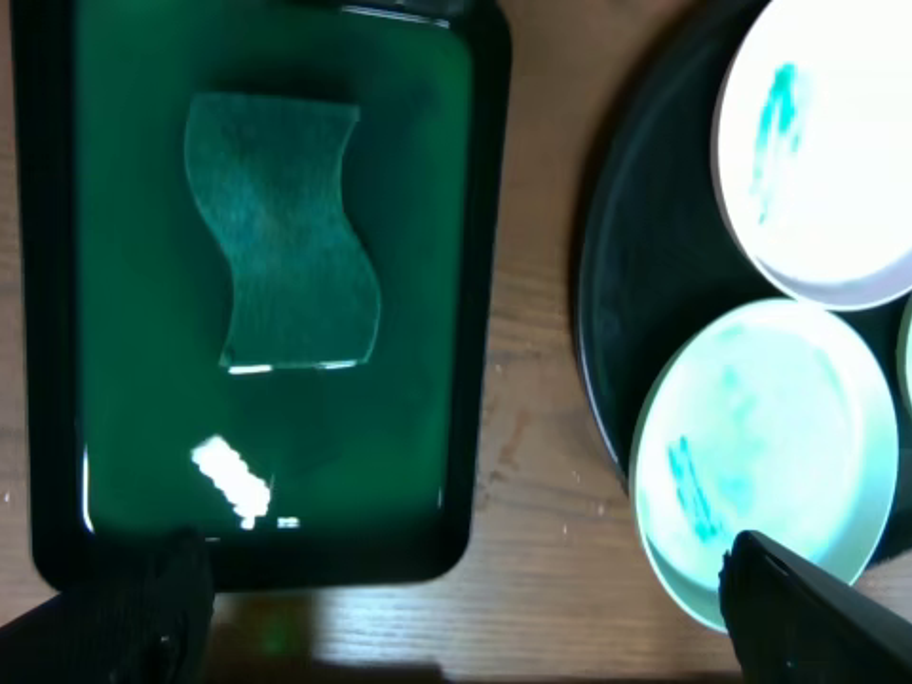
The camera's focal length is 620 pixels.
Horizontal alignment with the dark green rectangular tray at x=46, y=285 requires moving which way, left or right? To reach the dark green rectangular tray at x=46, y=285, the hand has to go left.
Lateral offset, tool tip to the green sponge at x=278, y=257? I need to move sideways to line up with the green sponge at x=278, y=257, and the move is 8.1 cm to the left.
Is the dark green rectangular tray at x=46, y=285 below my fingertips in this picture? No.
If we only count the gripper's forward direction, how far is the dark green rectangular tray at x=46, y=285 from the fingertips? In the pointing direction, the distance still to close between the jaws and the dark green rectangular tray at x=46, y=285 is 16.2 cm.
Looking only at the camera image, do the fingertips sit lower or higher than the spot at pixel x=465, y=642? In the camera image, the fingertips appear higher than the spot at pixel x=465, y=642.
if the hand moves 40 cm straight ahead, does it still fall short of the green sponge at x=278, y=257 no
